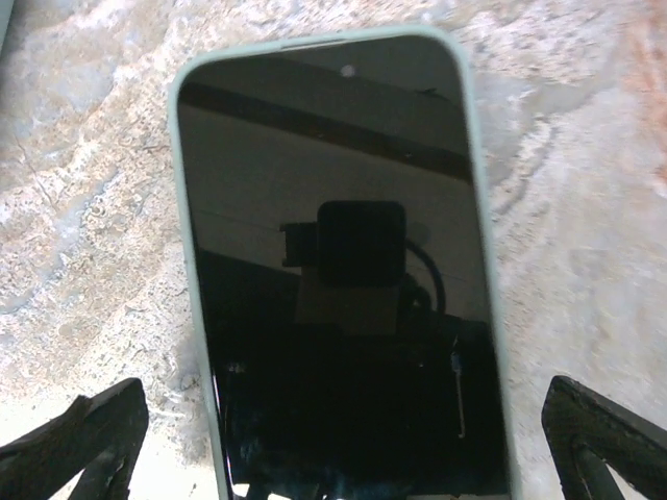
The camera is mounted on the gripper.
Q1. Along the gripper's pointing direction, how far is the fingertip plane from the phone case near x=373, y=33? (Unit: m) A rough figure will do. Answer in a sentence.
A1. The approach depth from the fingertips to the phone case near x=373, y=33 is about 0.04 meters.

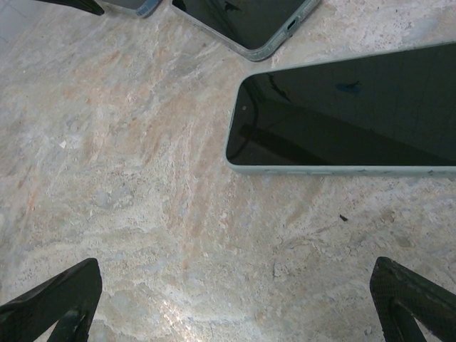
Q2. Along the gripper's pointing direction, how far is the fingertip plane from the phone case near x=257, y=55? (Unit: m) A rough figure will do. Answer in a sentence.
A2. The approach depth from the fingertips to the phone case near x=257, y=55 is about 0.15 meters.

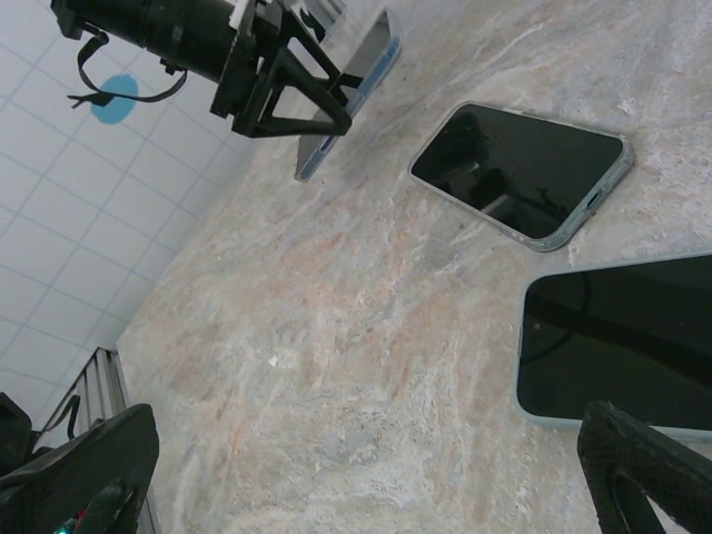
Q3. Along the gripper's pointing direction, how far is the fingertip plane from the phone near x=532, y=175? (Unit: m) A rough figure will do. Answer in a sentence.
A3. The approach depth from the fingertips to the phone near x=532, y=175 is about 0.18 meters.

